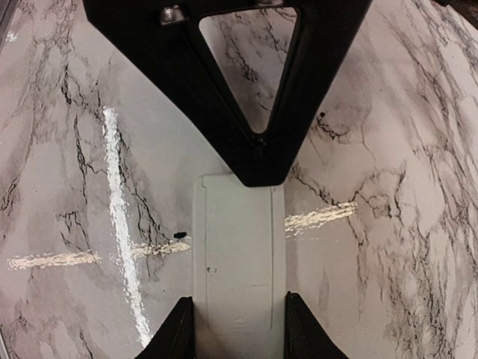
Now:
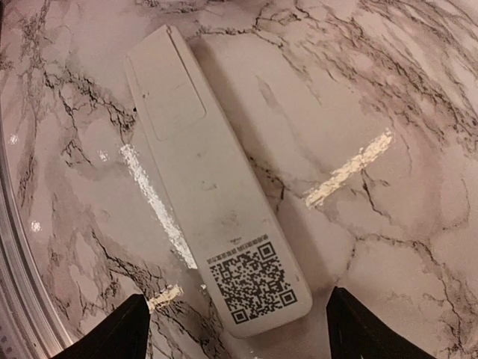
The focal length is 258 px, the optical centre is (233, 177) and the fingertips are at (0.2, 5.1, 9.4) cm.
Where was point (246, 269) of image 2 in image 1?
out of view
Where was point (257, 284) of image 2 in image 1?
out of view
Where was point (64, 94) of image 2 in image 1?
[82, 130]
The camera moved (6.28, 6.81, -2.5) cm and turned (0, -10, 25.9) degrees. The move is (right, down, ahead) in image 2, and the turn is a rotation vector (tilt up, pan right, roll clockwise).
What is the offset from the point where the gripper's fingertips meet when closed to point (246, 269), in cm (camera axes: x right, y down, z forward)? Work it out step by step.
Match in image 1: out of view, so can't triangulate
Depth ≈ 9.0 cm
Right of the camera = (x - centre x) × depth / focal length = (246 - 233) × 9.0 / 258 = 0.5 cm
Down from the camera = (y - centre y) × depth / focal length = (269 - 177) × 9.0 / 258 = 3.2 cm
Offset = (right, down, depth) - fingertips = (0.5, 3.2, 9.0) - (0.2, 5.1, 9.4) = (0.3, -1.9, -0.4) cm
Between the fingers? maybe
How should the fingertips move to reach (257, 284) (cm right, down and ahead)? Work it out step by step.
Match in image 1: out of view, so can't triangulate
Depth ≈ 8.8 cm
Right of the camera ≈ 0.9 cm
Down from the camera ≈ 3.9 cm
Offset = (right, down, depth) - fingertips = (0.9, 3.9, 8.8) - (0.2, 5.1, 9.4) = (0.7, -1.2, -0.6) cm
Between the fingers? maybe
